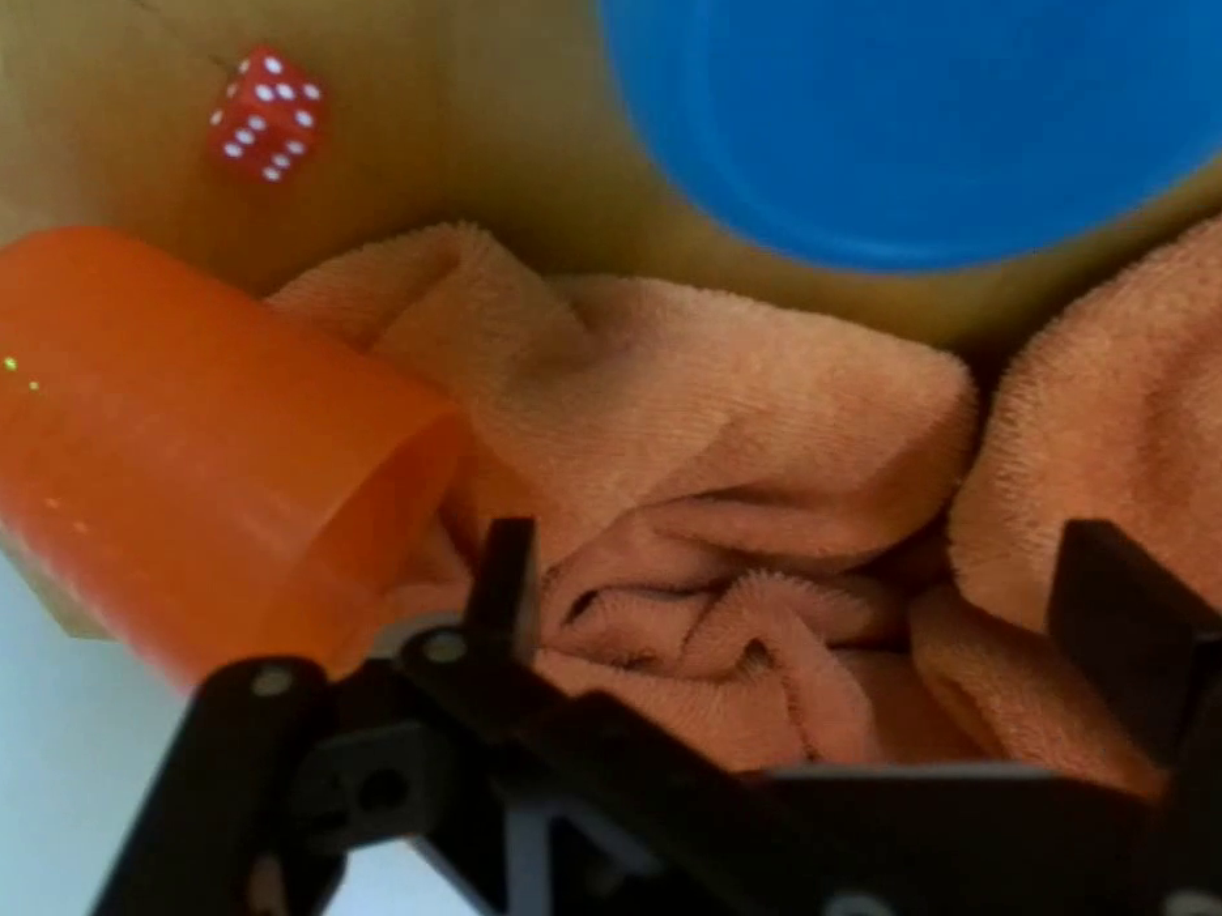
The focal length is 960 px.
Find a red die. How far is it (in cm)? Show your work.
Pixel: (265, 113)
Endpoints: (228, 167), (304, 72)
Size in pixels = √((304 - 228)² + (167 - 72)²) = 122 px
Actual size ≈ 2.1 cm
Distance from the camera = focal length · actual size / size in pixels = 960 · 2.1 / 122 = 16.5 cm
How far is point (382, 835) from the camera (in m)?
0.117
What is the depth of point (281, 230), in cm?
20.3
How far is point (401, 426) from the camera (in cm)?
16.8
